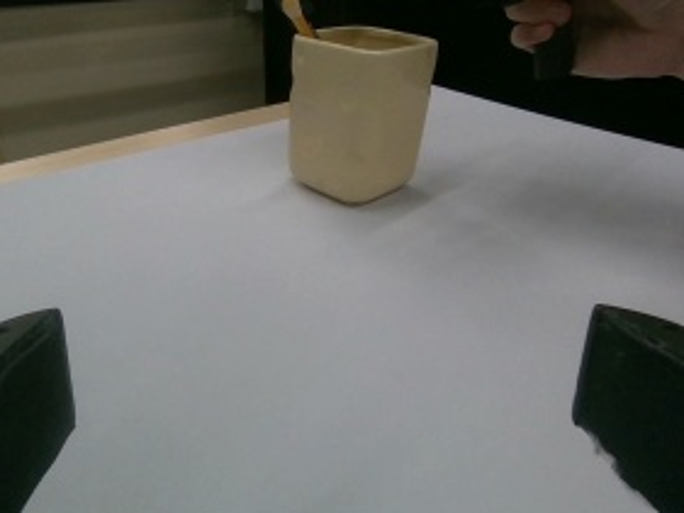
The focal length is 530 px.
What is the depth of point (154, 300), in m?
0.29
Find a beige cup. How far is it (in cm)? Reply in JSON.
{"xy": [361, 66], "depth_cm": 33.7}
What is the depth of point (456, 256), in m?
0.34
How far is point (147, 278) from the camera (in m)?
0.31
